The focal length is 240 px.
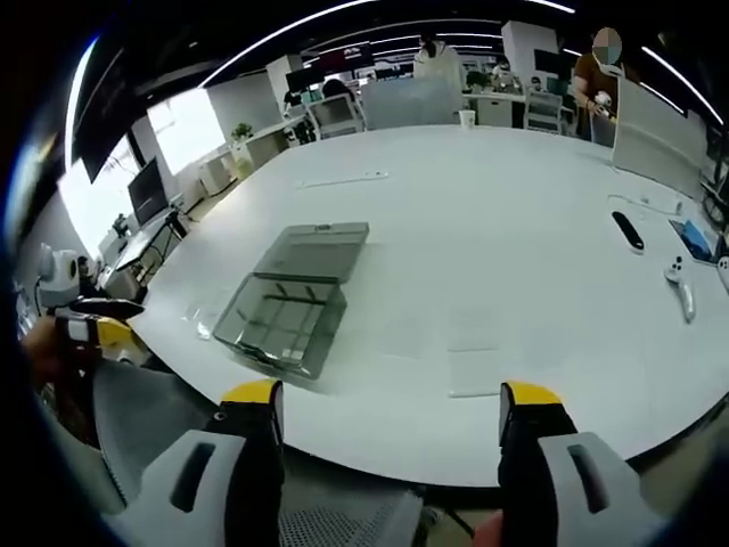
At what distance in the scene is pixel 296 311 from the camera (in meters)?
0.318

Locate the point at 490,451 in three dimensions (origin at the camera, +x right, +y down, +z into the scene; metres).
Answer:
(0.096, 0.158, 0.159)

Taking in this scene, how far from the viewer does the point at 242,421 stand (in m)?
0.067

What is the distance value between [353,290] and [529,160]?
0.620m

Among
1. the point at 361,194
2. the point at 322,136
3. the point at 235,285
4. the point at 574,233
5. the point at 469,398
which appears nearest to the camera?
the point at 469,398

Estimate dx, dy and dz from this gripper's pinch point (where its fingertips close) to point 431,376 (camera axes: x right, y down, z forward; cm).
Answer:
(3.7, 4.5, 9.8)

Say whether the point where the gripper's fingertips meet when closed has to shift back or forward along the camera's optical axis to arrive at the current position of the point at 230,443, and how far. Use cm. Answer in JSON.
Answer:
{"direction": "back", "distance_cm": 7.6}

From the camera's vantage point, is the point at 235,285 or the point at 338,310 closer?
the point at 338,310

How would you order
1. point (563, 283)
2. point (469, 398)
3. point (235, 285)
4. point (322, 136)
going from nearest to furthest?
point (469, 398) < point (563, 283) < point (235, 285) < point (322, 136)

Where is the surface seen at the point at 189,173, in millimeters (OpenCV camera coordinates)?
(-3770, -2008, 3182)

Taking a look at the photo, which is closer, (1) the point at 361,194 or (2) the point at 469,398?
(2) the point at 469,398

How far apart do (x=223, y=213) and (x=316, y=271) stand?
0.631 metres

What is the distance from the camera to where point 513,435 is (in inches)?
2.59

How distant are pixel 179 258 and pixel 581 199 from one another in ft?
3.651

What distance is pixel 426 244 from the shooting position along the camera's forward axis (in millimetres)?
362

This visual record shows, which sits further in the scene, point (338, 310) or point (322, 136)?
point (322, 136)

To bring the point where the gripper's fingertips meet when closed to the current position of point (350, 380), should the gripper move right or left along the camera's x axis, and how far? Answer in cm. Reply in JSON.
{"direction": "left", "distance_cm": 4.7}

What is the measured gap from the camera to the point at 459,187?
470 mm

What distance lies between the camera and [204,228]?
65.6cm

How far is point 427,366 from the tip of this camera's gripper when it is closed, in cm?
11.8

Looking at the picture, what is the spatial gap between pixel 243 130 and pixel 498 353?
4.943 metres

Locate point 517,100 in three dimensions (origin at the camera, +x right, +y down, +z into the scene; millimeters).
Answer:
(1526, -2014, 1863)

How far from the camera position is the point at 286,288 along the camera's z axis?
326 mm

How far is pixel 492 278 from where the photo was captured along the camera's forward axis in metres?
0.293

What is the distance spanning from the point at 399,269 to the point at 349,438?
0.227 m

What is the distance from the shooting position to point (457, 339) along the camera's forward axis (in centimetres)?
24.8

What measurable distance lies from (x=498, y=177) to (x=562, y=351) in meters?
0.430
